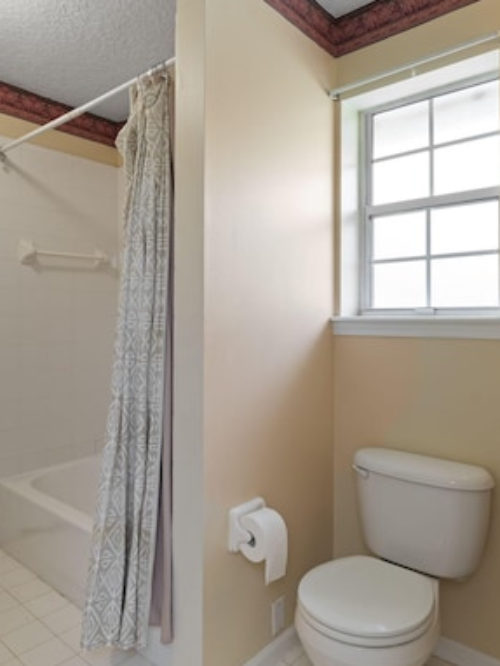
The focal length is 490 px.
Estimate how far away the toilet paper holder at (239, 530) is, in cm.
152.5
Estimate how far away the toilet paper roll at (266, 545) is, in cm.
151.0
